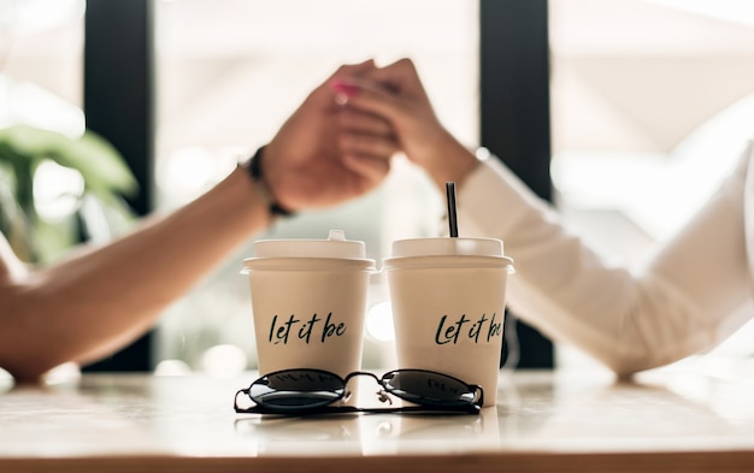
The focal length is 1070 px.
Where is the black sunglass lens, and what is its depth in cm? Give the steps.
Location: (296, 390)
Edges: (249, 392), (345, 386)
Size in the image = sqrt((345 - 249)^2 + (392 - 386)^2) = 96 px
Real size ≈ 5.5 cm
Distance = focal length * real size / size in the image = 1070 * 5.5 / 96 = 61.3 cm
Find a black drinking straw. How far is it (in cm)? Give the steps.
Location: (452, 208)
Edges: (449, 182), (454, 237)
Size in the image = sqrt((454 - 449)^2 + (237 - 182)^2) = 55 px
Real size ≈ 3.6 cm
Distance = focal length * real size / size in the image = 1070 * 3.6 / 55 = 70.0 cm
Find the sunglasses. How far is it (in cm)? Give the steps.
Location: (337, 392)
Edges: (236, 392), (482, 392)
Size in the image = 482 - 236 = 246 px
Real size ≈ 14.3 cm
Distance = focal length * real size / size in the image = 1070 * 14.3 / 246 = 62.2 cm
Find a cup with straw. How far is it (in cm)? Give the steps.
Location: (451, 305)
Edges: (446, 184), (484, 403)
Size in the image = sqrt((484 - 446)^2 + (403 - 184)^2) = 222 px
Real size ≈ 13.6 cm
Distance = focal length * real size / size in the image = 1070 * 13.6 / 222 = 65.5 cm
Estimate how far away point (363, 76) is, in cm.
100.1
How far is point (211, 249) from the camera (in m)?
0.984
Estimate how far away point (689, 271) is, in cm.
91.3
